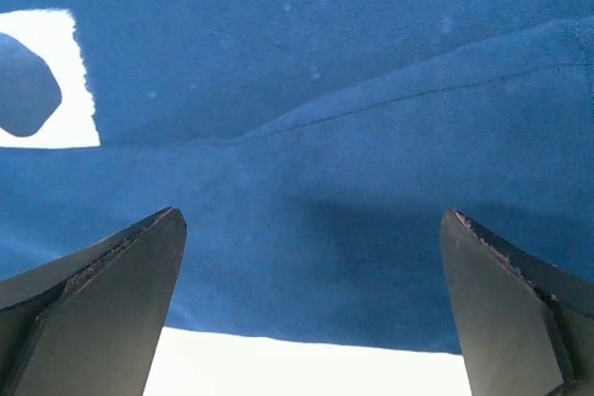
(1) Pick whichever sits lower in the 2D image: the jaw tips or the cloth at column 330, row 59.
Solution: The jaw tips.
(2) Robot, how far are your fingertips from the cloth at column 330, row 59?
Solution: Roughly 2.9 inches.
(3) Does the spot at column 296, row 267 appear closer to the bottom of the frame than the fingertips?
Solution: Yes.
